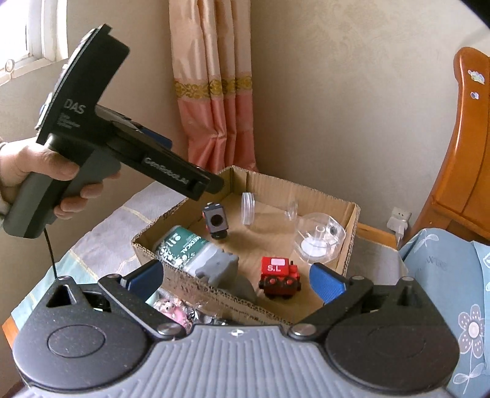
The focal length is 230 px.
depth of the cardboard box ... 378 mm
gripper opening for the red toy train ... 50 mm
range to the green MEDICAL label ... 299 mm
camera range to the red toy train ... 279 mm
